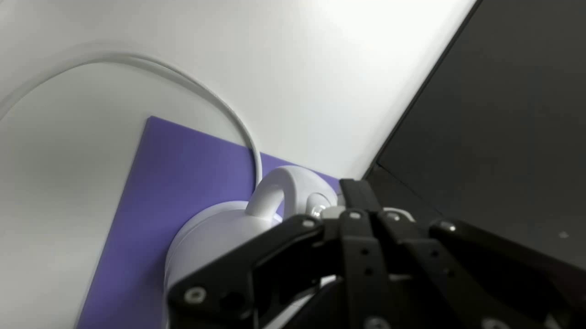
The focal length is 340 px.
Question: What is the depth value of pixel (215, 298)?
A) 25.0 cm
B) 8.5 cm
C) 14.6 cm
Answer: B) 8.5 cm

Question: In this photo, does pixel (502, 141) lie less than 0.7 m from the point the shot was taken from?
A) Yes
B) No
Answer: A) Yes

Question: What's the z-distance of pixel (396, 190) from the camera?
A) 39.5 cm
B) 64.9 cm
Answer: A) 39.5 cm

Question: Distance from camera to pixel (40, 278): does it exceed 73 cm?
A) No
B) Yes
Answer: A) No

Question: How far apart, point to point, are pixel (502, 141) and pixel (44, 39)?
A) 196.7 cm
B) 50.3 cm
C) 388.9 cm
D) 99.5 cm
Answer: B) 50.3 cm

